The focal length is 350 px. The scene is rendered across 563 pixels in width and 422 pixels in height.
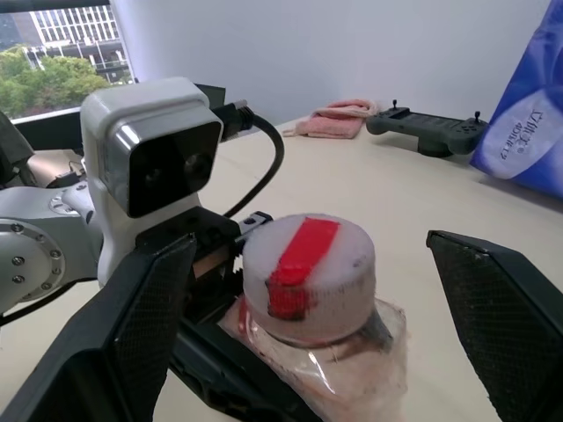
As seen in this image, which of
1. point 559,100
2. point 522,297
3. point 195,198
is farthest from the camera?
point 559,100

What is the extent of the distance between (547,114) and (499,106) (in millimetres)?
63

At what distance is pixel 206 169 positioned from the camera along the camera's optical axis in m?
0.149

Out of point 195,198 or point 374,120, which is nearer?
point 195,198

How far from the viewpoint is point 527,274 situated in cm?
7.0

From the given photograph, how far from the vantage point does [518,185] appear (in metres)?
0.516

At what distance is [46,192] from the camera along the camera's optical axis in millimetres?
201

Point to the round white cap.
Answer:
(307, 268)

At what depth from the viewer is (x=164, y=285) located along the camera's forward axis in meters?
0.078

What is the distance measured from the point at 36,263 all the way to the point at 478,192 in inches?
21.51

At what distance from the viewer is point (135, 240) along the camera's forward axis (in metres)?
0.166

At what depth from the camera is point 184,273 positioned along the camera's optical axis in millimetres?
91

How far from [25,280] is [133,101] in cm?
13.0

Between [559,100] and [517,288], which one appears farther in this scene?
[559,100]

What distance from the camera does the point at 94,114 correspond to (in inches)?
4.75

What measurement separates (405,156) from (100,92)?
61.5 cm

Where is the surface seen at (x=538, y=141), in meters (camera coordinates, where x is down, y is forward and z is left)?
(-0.091, 0.446, -0.341)

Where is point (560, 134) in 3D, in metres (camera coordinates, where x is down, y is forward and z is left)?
(-0.096, 0.429, -0.355)
